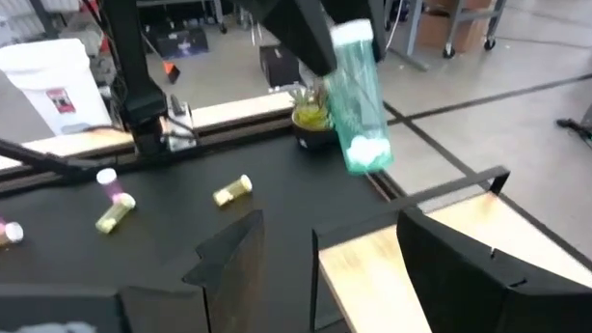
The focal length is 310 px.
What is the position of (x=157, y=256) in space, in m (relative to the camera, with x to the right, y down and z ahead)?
(-0.198, 0.128, 0.446)

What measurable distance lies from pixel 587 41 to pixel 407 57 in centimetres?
211.6

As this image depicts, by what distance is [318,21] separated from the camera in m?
0.126

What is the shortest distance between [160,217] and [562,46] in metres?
4.466

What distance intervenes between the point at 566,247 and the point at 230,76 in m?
2.766

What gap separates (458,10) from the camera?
2958mm

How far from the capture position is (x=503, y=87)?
2.682 metres

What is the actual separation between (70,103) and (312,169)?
2.143m

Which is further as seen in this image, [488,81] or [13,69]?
[488,81]

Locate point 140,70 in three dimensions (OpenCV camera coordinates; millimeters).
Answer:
(-243, -149, 487)

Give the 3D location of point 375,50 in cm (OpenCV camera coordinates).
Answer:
(3.8, -5.5, 14.6)

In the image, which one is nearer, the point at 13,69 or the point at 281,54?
the point at 13,69

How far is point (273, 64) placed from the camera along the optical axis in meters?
2.762

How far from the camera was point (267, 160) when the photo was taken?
0.609 meters

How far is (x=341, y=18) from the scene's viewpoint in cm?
16.1

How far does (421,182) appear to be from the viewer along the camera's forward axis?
1794 millimetres

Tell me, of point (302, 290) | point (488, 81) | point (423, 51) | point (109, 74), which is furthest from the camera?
point (423, 51)

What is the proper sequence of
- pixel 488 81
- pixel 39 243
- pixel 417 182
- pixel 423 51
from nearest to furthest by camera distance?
pixel 39 243, pixel 417 182, pixel 488 81, pixel 423 51

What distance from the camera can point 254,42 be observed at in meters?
3.727

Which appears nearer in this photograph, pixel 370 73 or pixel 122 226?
pixel 370 73

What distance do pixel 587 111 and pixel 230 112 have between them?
2.569m

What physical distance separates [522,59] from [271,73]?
100.84 inches

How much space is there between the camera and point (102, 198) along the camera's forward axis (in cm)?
53.9
